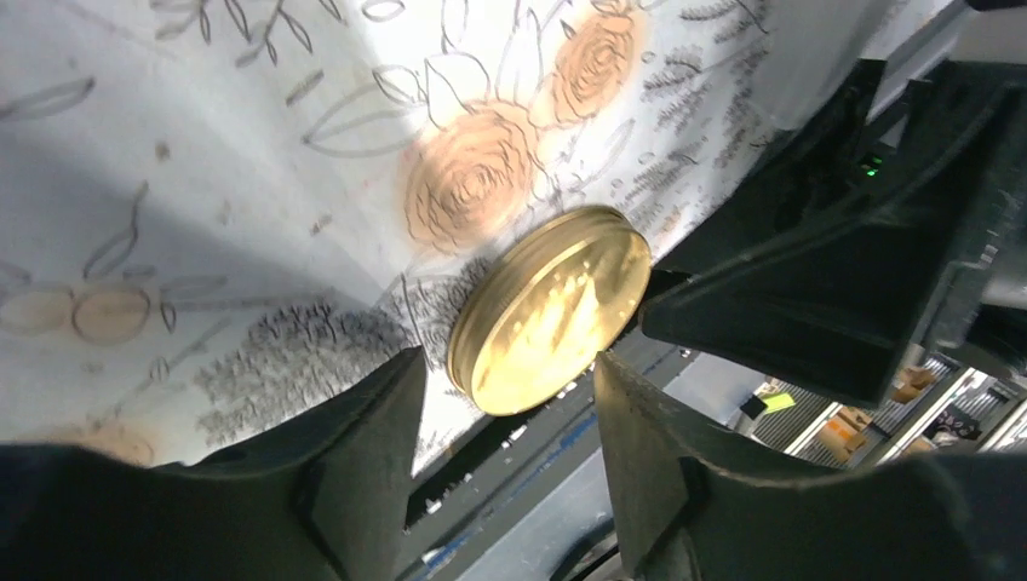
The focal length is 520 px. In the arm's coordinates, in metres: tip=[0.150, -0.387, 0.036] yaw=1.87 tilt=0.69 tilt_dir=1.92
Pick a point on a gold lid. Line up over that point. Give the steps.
Gold lid: at (546, 311)
Spot straight below the gripper: (478, 331)
Gap right in the picture: about 0.022 m
Gap up in the picture: about -0.001 m
Picture right, in the arm's axes = (cos(yaw), sin(yaw)) = (cos(1.87), sin(1.87)) = (-0.295, 0.956)
Picture up, in the arm's axes = (-sin(yaw), cos(yaw)) = (-0.956, -0.295)
Move = gap right * picture right + gap up * picture up = 0.022 * (-0.295, 0.956) + (-0.001) * (-0.956, -0.295) = (-0.006, 0.021) m
Target = tip + move = (0.150, -0.387) + (-0.006, 0.021) = (0.144, -0.366) m
Length of the move = sqrt((-0.006)^2 + 0.021^2) = 0.022 m
Lined up already (within 0.02 m)? 0.022 >= 0.02, so no
